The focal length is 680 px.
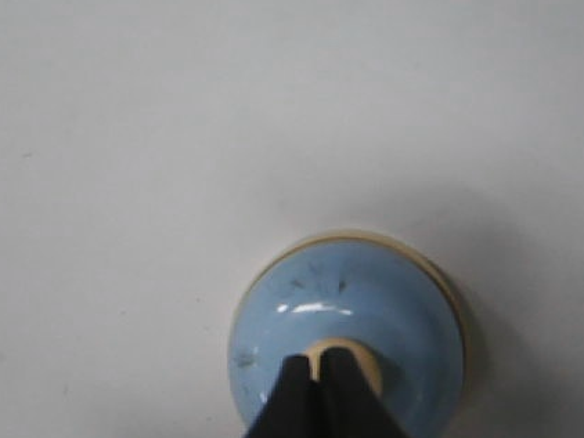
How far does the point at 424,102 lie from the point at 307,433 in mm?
126

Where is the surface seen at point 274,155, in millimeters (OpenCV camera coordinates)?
(-5, -18, 198)

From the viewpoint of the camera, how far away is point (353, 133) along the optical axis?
0.20 meters

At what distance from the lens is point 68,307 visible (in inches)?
8.02

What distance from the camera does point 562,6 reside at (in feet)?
0.62

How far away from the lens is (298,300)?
16.1 centimetres

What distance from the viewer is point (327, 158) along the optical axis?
0.643 feet

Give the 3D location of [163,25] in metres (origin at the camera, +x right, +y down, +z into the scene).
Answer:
(-0.037, -0.056, 0.201)

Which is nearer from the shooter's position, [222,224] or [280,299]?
[280,299]

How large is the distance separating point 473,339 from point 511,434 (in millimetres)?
29

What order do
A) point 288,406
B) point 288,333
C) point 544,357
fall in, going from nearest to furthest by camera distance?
point 288,406
point 288,333
point 544,357

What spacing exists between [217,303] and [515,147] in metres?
0.10

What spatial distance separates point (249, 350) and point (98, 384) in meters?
0.06

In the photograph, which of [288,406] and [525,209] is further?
[525,209]

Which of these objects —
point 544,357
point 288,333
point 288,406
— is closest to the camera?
point 288,406

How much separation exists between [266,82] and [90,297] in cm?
8.2

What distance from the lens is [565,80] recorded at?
18.9cm

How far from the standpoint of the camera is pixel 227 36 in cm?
19.9

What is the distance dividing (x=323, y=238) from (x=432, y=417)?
57 millimetres

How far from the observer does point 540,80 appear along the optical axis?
189 millimetres

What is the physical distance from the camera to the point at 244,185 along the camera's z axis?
0.651 ft

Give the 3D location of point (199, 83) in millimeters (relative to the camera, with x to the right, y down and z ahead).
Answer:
(-27, -40, 200)
